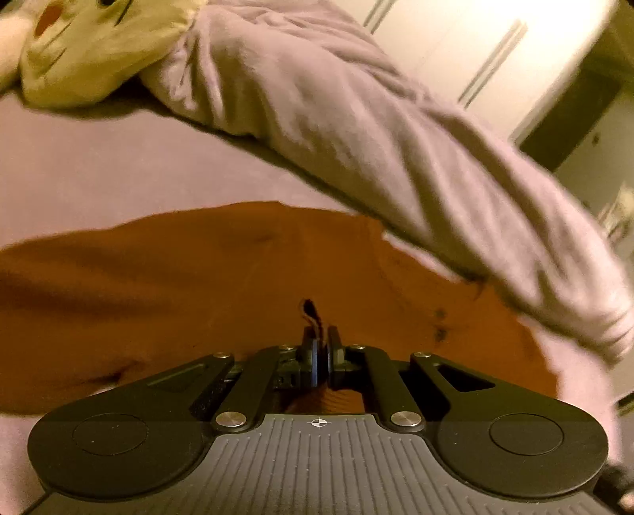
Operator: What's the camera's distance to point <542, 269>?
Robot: 345 millimetres
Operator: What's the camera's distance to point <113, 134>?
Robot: 241 millimetres
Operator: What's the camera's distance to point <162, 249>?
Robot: 182 millimetres
